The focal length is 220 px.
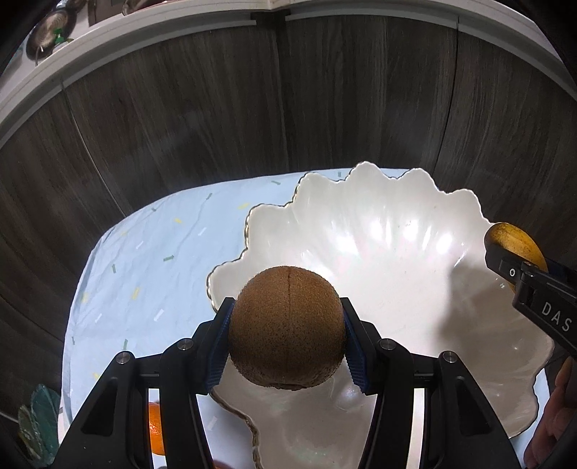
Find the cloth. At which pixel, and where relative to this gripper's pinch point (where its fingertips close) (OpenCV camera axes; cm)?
[152, 260], offset (-16.5, -1.6, 10.7)

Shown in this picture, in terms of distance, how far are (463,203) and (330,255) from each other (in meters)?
0.160

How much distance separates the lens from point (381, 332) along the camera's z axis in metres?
0.164

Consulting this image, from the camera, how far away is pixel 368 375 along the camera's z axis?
0.199 ft

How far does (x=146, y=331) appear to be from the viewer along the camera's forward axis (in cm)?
18.0

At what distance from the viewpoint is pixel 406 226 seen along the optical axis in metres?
0.211

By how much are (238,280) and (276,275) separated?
62 mm

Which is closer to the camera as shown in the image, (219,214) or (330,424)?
(330,424)

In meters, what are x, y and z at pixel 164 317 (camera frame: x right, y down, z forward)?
(-0.121, 0.072, 0.190)

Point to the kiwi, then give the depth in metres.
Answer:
(287, 328), 0.077 metres

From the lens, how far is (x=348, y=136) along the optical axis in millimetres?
410

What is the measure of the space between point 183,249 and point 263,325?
20.3 cm

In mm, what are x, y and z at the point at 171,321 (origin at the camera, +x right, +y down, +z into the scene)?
(-112, 75, 188)

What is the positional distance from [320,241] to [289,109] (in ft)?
1.408

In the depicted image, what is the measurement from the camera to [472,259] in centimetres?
16.9

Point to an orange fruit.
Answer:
(156,429)

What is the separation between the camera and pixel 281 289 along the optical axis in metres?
0.088

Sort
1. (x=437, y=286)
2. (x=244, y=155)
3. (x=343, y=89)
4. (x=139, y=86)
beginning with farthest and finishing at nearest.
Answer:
(x=244, y=155) → (x=343, y=89) → (x=139, y=86) → (x=437, y=286)

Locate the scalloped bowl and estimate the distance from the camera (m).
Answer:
(397, 245), 0.212 m

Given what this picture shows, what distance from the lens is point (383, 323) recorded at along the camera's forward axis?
0.555ft

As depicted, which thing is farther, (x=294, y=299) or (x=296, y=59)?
(x=296, y=59)
